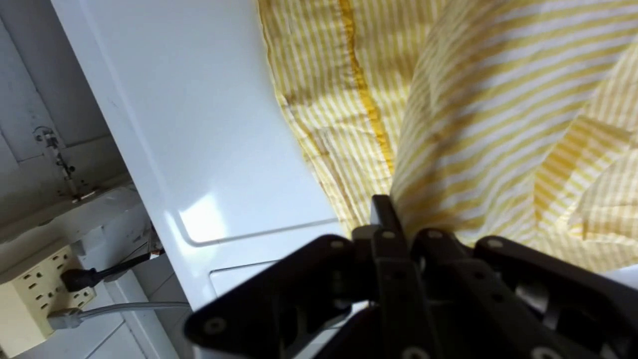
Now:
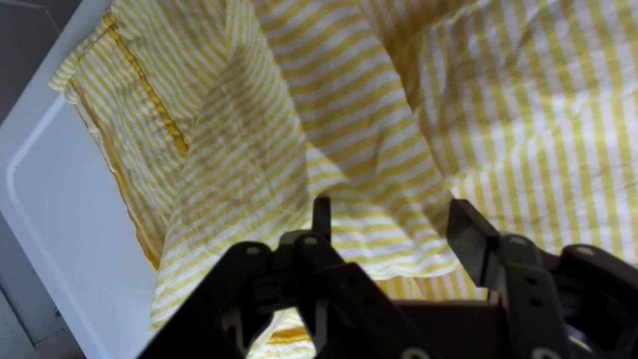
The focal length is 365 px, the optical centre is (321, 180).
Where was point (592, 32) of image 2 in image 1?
out of view
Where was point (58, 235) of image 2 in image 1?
[138, 50]
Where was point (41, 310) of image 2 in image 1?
[24, 134]
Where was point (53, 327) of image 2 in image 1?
[36, 155]
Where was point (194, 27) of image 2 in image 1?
out of view
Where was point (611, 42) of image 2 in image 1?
out of view
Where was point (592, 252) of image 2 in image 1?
on the gripper
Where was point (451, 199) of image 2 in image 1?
on the gripper
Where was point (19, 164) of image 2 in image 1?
out of view
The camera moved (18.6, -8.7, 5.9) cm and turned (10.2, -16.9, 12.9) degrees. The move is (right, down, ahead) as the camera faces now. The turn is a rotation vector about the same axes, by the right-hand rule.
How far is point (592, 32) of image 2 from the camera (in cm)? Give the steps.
In image 1: out of view, so can't triangulate
Depth by eye: about 14.0 cm
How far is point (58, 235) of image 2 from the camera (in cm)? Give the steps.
In image 1: (138, 50)
Lens distortion: small
With the camera's turn undone = (138, 50) rotated by (-10.2, 16.9, -12.9) degrees = (248, 155)
Disparity in x = 248 - 58 = 190 px
Pixels from centre = 248 - 321 = -73 px
Depth = (focal length * move right - pixels from centre * move ahead) / disparity = (365 * 18.6 - (-73) * 5.9) / 190 = (6789 - (-430.7)) / 190 = 7219.7 / 190 = 38.0 cm
